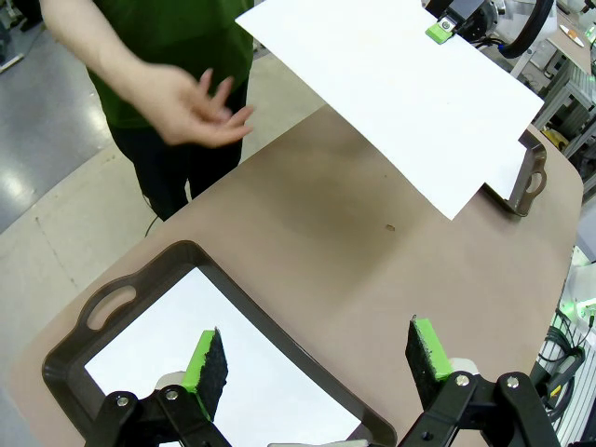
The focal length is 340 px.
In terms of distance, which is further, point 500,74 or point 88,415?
point 88,415

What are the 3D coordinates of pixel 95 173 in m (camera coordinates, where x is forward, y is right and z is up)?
(1.447, -1.001, 0.271)

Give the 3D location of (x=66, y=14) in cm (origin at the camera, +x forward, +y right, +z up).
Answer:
(30.2, -30.5, 28.3)

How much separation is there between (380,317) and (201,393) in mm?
387

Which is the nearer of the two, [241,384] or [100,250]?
[241,384]

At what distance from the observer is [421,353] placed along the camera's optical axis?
117 millimetres

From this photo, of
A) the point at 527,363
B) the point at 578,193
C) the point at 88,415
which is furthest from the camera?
the point at 578,193

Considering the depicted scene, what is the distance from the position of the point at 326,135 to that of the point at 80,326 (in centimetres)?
48.8

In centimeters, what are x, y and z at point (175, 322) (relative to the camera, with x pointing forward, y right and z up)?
(39.8, -15.5, -12.0)

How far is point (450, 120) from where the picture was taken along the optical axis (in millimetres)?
288

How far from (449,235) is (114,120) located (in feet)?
2.138

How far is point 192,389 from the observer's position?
0.094 m

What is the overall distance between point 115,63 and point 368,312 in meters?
0.457

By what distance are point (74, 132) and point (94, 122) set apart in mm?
128

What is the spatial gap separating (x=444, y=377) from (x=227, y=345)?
13.45 inches

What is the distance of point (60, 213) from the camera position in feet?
4.341

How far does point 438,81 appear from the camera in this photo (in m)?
0.298

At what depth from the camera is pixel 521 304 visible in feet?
1.608

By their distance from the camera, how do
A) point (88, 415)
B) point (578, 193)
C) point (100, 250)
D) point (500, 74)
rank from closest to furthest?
point (500, 74) < point (88, 415) < point (578, 193) < point (100, 250)

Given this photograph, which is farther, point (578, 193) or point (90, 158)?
point (90, 158)

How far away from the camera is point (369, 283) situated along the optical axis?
1.534ft

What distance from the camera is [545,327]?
47.8cm

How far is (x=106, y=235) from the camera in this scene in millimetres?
1318
